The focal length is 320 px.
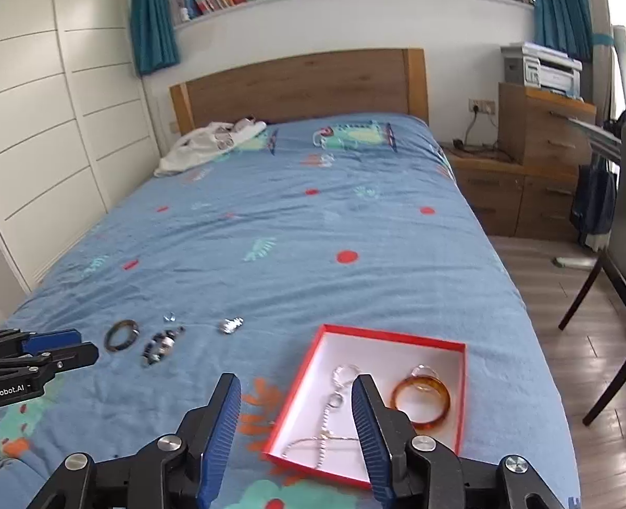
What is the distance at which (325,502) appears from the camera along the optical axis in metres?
0.26

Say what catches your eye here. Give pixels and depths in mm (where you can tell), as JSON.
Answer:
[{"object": "amber bangle", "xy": [422, 401]}, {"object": "beaded bracelet", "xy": [161, 347]}, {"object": "red-rimmed white box", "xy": [463, 361], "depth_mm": 357}, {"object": "silver charm", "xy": [232, 326], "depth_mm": 510}, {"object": "silver chain", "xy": [325, 424]}, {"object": "dark bangle", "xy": [122, 335]}]

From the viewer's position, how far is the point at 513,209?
1.49 metres

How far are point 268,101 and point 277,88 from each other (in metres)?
0.10

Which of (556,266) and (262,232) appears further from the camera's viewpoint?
(556,266)

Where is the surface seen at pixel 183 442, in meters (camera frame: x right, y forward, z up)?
(-0.031, 0.064, -0.045)

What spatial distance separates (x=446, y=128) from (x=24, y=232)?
7.501 feet

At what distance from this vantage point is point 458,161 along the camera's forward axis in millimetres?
1448

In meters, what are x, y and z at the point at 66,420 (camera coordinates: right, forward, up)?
(-0.413, 0.365, -0.261)

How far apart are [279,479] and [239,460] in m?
0.06

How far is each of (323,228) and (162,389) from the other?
0.51 metres

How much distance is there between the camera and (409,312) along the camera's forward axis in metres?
0.49

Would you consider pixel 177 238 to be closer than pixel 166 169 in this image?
Yes

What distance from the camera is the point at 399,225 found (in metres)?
0.75

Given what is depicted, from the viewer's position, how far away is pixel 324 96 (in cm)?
170.3

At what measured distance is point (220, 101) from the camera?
180.7cm

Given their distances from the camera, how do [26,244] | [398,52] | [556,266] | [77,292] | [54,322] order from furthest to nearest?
[398,52] > [556,266] > [26,244] > [77,292] > [54,322]

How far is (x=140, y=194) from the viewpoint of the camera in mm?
1340
